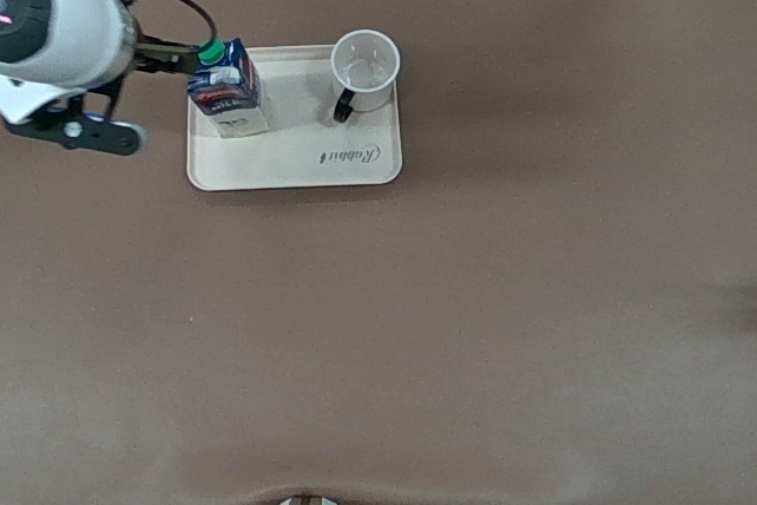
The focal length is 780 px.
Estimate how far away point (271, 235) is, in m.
1.083
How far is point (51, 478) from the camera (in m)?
0.980
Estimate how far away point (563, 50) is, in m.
1.170
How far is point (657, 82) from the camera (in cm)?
115.1
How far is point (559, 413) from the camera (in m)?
0.992
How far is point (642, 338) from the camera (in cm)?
102.1
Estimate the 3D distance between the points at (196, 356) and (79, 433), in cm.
17.4
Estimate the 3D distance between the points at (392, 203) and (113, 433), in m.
0.477
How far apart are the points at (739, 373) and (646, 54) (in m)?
0.461
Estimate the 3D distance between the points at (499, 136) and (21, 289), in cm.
70.3
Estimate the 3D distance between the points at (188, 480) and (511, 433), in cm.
41.1
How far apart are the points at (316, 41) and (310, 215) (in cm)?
27.1
